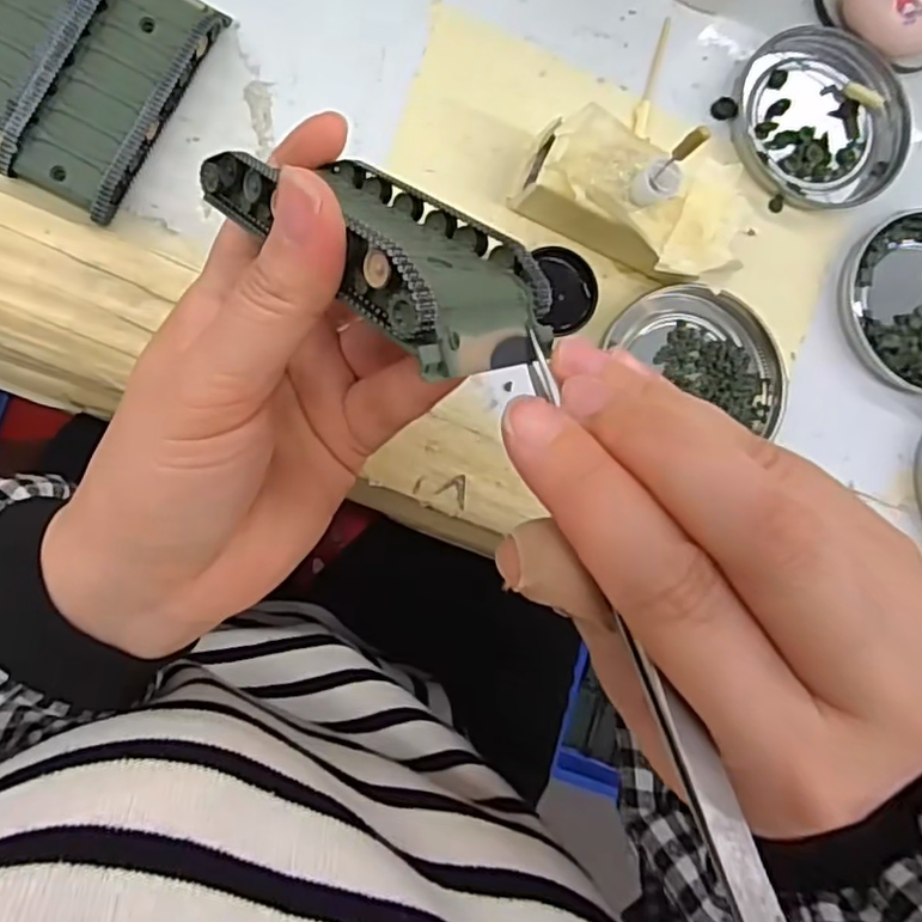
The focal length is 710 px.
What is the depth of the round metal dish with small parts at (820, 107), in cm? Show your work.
Edges: (818, 25), (818, 210)
Real size ~ 8.1 cm
Size in pixels = 210 - 25 = 185 px
Depth = focal length * real size / size in pixels = 710 * 8.1 / 185 = 31.1 cm
